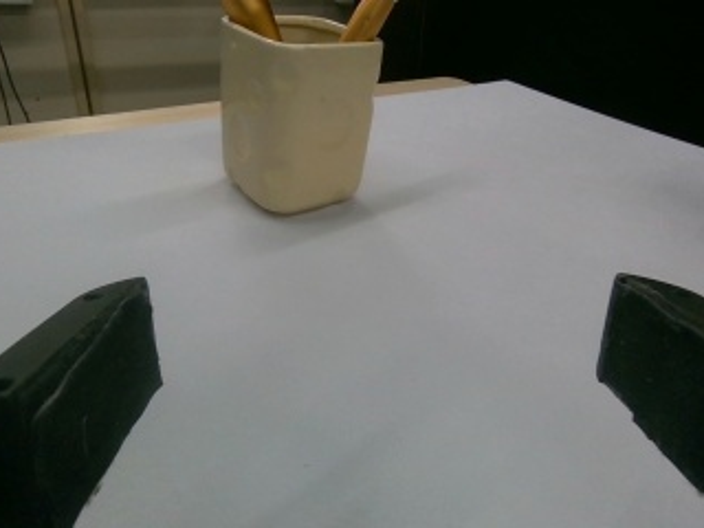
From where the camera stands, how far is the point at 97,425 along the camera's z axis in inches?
2.72

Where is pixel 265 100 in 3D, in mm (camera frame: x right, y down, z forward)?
(-50, -93, 269)

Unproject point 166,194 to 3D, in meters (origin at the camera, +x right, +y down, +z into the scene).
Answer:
(-0.128, -0.047, 0.321)

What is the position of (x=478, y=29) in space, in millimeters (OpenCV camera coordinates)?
(337, -629, 1291)

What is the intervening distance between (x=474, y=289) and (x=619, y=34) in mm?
972

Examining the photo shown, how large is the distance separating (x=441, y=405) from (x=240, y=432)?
0.281 feet

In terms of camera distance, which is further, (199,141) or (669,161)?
(669,161)

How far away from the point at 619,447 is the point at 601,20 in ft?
3.501

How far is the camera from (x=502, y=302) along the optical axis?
0.276 metres

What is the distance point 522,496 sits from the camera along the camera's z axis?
18.0 cm

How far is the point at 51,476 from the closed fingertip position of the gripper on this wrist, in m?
0.072

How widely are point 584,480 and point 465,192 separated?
0.795ft

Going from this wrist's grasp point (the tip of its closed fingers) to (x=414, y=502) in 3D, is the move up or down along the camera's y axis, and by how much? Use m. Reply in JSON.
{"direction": "down", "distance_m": 0.078}

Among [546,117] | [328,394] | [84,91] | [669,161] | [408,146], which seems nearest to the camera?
[328,394]

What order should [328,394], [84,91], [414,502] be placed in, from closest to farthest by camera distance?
[414,502], [328,394], [84,91]

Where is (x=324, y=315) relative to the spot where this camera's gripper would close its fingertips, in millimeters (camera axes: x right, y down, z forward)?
(-19, 19, 131)

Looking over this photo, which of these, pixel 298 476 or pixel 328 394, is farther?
pixel 328 394

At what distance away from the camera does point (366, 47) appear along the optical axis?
27.8cm

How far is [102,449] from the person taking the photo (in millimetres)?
70

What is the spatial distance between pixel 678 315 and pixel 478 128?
479 millimetres

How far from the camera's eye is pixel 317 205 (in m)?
0.327

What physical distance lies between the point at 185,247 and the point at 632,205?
361 mm

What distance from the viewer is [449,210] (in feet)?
1.178

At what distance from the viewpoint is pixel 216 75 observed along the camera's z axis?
1.550 m

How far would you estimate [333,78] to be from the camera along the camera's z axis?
0.898ft

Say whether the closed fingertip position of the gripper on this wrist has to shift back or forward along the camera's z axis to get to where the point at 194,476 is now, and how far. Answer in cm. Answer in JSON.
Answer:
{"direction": "forward", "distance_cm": 5.3}

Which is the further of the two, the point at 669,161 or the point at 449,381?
the point at 669,161
